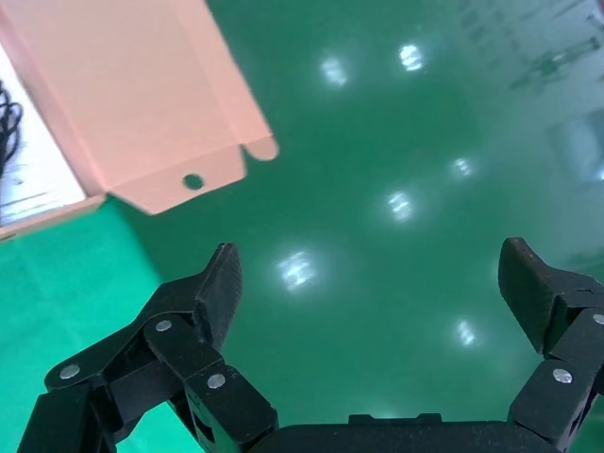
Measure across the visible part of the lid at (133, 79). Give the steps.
Actual size ~ 24.5 cm
Endpoints: (49, 123), (221, 35)
Size in the image = sqrt((221 - 49)**2 + (123 - 35)**2) = 193 px
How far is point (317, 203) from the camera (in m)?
0.699
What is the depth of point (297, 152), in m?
0.696
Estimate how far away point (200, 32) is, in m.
0.549
